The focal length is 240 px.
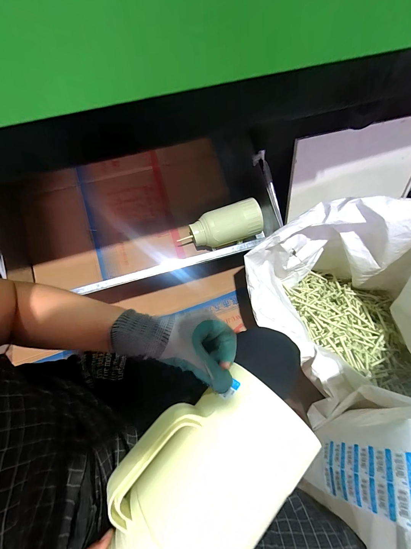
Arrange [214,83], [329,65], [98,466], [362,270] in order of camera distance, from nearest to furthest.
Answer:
[98,466]
[214,83]
[329,65]
[362,270]

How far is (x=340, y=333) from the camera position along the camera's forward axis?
2.647 feet

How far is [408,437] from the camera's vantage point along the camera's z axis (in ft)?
0.972

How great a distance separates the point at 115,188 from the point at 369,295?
1.095m

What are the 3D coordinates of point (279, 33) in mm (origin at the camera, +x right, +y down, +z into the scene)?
(99, -321, 318)

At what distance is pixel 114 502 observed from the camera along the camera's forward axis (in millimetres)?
225

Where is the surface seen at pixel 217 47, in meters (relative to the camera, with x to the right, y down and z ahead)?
(0.015, -0.278, 0.292)

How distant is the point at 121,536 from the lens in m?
0.226

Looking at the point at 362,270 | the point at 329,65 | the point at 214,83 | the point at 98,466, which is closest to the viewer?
the point at 98,466

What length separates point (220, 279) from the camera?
1015 millimetres

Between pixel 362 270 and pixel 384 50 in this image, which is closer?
pixel 384 50

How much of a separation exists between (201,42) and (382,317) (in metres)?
0.982

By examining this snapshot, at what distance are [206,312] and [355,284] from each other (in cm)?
80.2

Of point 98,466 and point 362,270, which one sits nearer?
point 98,466

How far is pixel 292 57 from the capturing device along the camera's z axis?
37.3cm

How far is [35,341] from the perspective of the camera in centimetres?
34.4

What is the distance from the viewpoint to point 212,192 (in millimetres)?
951

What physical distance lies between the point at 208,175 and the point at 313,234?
451 mm

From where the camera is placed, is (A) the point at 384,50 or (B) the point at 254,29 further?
(A) the point at 384,50

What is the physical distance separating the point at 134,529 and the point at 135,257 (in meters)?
0.785

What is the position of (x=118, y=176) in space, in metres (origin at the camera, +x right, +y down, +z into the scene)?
(-0.351, -0.396, 0.961)

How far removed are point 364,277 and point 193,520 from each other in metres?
0.862

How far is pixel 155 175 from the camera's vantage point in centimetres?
93.9
